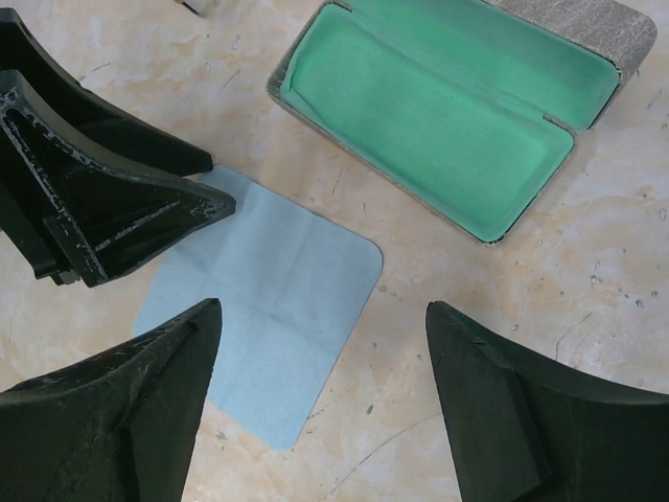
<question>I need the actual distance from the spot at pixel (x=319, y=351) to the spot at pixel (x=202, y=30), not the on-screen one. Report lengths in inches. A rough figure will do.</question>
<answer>9 inches</answer>
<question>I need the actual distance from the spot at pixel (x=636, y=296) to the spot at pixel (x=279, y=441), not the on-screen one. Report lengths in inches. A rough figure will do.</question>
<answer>8 inches</answer>
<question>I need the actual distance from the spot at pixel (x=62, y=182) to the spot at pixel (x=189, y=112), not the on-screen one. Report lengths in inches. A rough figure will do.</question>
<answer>5 inches</answer>
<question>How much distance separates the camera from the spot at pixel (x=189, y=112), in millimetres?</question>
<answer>280 millimetres</answer>
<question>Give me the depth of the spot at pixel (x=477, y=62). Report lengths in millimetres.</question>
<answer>194 millimetres</answer>
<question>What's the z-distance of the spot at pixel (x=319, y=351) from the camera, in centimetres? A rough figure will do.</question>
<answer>24 centimetres</answer>
